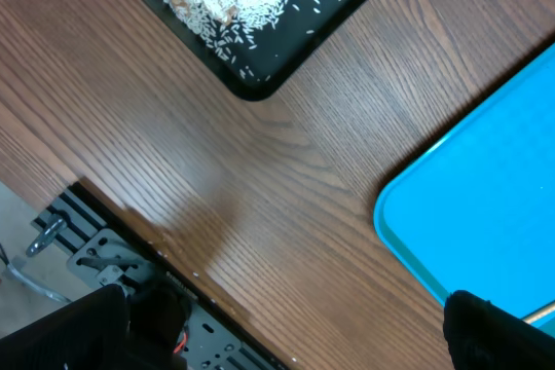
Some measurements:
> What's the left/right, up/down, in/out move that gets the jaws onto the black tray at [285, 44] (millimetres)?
left 3 mm, up 55 mm and forward 256 mm
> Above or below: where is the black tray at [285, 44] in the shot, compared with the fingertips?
above
